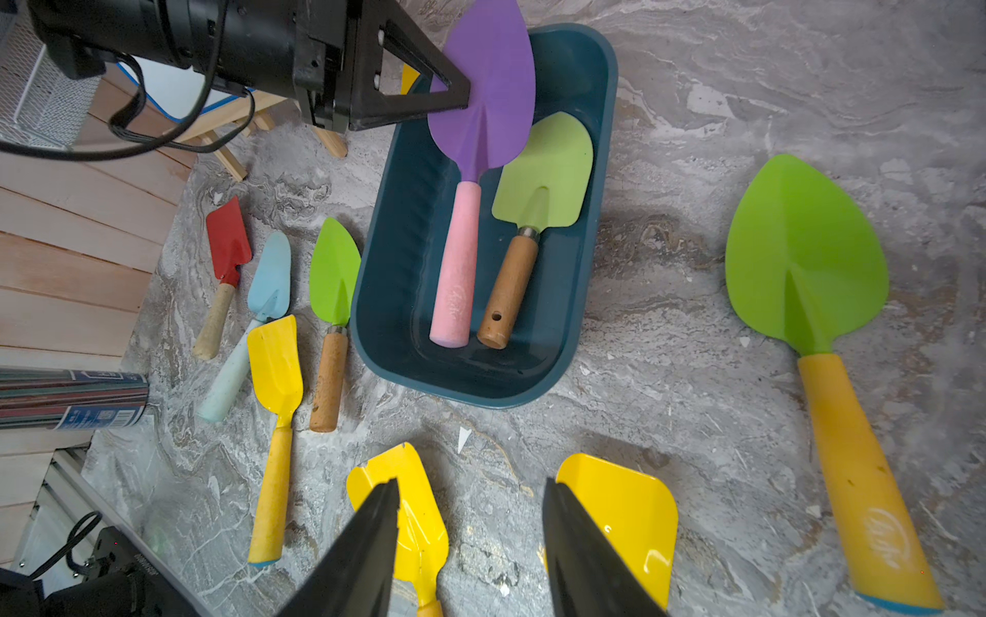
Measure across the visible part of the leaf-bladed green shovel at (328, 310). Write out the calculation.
Real size ≈ 18.7 cm
Edges: (312, 430), (341, 224)
Apparent size = √((341 - 312)² + (430 - 224)²) = 208 px
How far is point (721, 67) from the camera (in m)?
0.253
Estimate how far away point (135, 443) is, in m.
0.444
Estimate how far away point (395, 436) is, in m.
0.295
